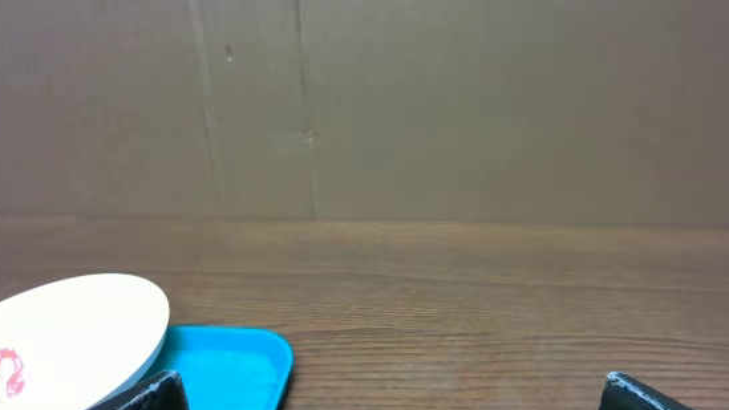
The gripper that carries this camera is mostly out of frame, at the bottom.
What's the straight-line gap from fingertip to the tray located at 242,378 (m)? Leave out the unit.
0.294
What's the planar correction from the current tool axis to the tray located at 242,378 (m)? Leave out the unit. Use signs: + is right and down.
(-0.122, 0.179)
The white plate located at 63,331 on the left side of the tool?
yes
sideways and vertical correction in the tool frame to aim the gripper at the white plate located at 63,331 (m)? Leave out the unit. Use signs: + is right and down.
(-0.300, 0.168)
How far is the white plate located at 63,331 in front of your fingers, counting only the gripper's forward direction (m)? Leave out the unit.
0.244
